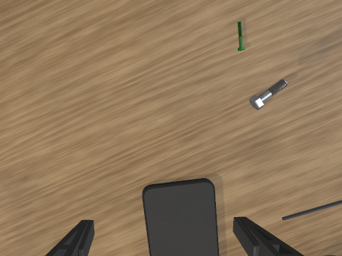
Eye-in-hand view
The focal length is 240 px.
Prompt: Move the jaws to point at the bolt seen at 267,94: how far each way in centimeters?
Response: Right by 10.2 centimetres, up by 6.3 centimetres

Prompt: Is the driver bit further left than the gripper is? Return a boolean.
Response: False

Prompt: Find the left/right offset of the phone relative to the tips of the gripper. In centimeters, please.
Response: Right by 3.1 centimetres

Prompt: Looking through the gripper camera, what's the vertical distance between the gripper's aim line and the phone in centimeters?
Response: Down by 8.8 centimetres

Prompt: The driver bit — depth in centimeters?
Response: 25.1 centimetres

Prompt: How far forward, along the gripper's axis, is the phone from the tips of the jaws in centimeters?
Response: 10.9 centimetres

Prompt: How far forward until the jaws are level with the bolt seen at 267,94 in centimeters?
Response: 11.0 centimetres

